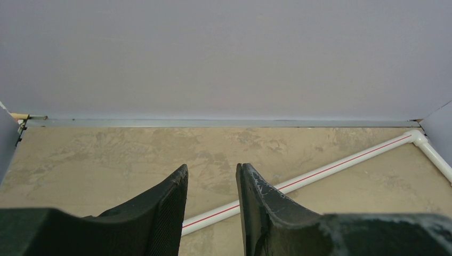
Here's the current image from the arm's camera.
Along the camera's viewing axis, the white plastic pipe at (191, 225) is 0.43m out.
